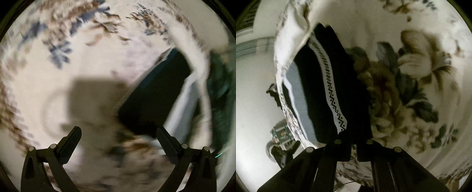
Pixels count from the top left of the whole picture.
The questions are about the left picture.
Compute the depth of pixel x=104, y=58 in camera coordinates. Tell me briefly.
Pixel x=104, y=58 sits about 202 mm away.

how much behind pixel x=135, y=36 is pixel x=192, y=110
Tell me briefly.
Pixel x=192, y=110 is farther by 52 mm.

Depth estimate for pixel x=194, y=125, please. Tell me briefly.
Estimated at 266 mm.

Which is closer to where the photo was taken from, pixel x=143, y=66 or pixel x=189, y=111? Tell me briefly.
The nearer one is pixel x=143, y=66.

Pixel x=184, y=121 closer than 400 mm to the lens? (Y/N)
Y

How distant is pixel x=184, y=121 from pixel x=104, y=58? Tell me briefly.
Somewhere around 329 mm.

